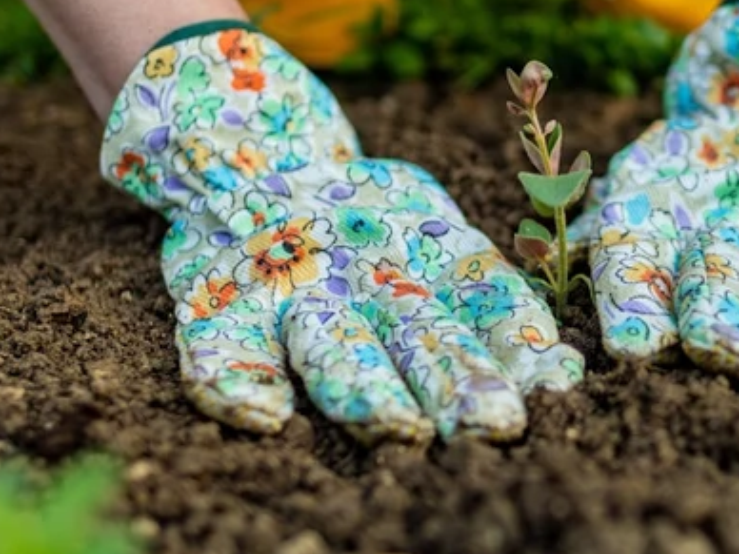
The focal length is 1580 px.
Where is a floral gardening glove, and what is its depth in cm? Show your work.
Pixel: (319, 257)
Edge pixels: (128, 82), (520, 433)
Apparent span = √((520 - 128)² + (433 - 82)²) = 526 px
Actual span ≈ 19.1 cm
Depth = focal length · actual span / apparent span = 1580 · 19.1 / 526 = 57.4 cm
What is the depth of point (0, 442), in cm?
50.1
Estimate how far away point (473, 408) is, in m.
0.50
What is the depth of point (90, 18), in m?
0.62
